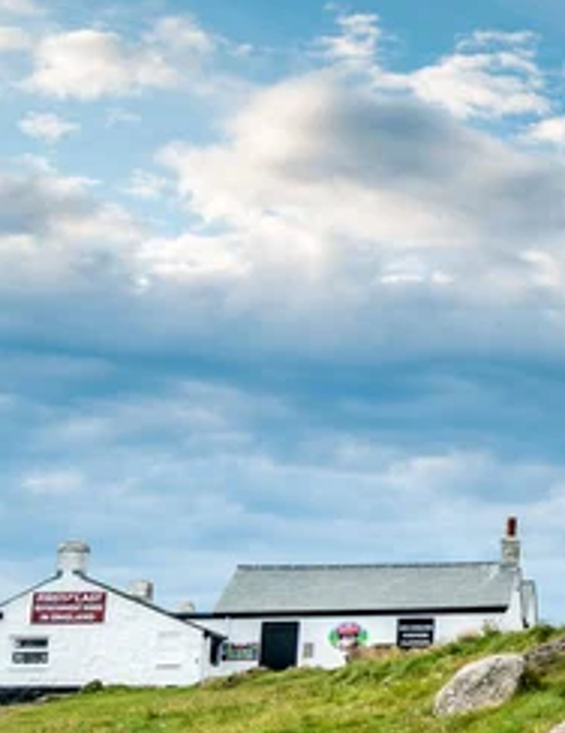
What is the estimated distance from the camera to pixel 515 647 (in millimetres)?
43381

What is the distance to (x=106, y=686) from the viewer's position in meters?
78.5

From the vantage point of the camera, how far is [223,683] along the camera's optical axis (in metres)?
62.6

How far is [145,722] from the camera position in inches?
1950

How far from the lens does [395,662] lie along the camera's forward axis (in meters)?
51.7

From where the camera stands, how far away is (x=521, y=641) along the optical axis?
44.3 m

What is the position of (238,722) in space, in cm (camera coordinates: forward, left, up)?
(4458, 124, -1068)

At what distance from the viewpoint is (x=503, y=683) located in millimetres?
32876

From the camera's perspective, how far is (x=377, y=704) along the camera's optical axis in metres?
40.5

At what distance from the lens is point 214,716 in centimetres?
4815
